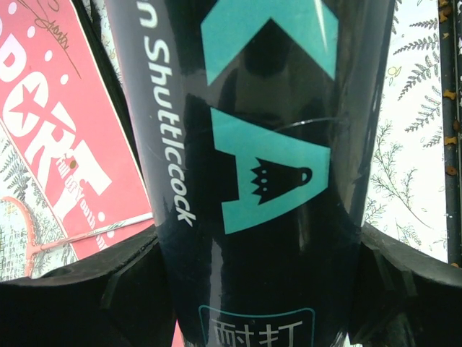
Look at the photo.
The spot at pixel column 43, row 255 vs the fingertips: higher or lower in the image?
lower
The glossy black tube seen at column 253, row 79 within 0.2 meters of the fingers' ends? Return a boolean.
true
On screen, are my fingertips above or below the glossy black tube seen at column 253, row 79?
below
